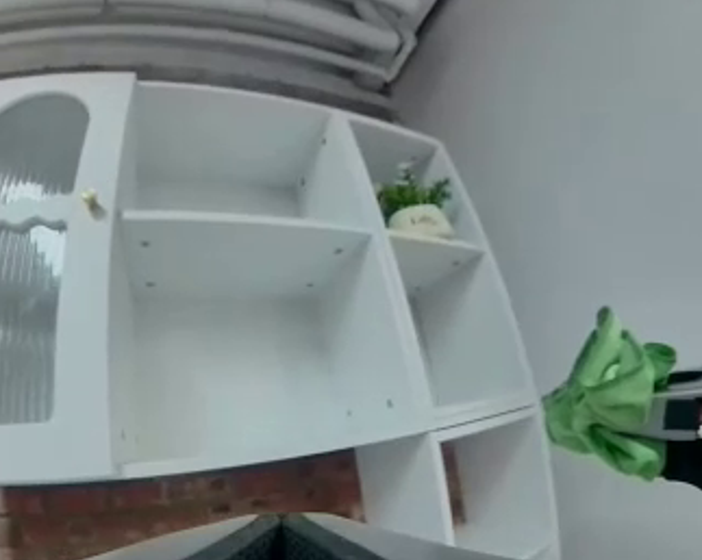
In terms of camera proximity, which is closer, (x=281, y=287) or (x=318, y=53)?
(x=281, y=287)

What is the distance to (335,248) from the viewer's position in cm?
58.8

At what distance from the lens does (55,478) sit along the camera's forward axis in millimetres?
189

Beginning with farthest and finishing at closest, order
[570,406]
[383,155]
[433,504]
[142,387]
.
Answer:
[383,155] → [142,387] → [433,504] → [570,406]

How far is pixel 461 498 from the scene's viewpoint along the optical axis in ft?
2.23

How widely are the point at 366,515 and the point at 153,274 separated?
61.5cm

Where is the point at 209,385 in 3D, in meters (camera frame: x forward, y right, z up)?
(0.535, -0.254, -0.188)

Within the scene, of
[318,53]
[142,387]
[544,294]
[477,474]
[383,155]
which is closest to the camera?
[142,387]

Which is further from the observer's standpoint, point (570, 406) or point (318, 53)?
point (318, 53)

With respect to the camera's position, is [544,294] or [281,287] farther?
[544,294]

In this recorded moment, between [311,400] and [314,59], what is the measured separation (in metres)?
1.31

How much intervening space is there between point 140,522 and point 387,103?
1790 millimetres

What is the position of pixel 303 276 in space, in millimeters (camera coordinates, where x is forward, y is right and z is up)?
(648, -93, 8)

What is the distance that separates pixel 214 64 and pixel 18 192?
108.9 cm

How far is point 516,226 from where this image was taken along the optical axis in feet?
3.42

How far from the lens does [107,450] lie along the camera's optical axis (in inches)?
8.95

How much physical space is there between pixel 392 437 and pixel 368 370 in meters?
0.16

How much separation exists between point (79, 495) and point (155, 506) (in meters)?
0.15

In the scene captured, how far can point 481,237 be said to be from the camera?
2.433ft

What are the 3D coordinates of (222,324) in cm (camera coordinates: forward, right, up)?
(60.3, -24.8, -8.2)

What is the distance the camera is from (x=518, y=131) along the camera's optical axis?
103.3cm

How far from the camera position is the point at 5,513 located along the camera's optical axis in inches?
10.88

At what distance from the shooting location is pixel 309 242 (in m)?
0.55
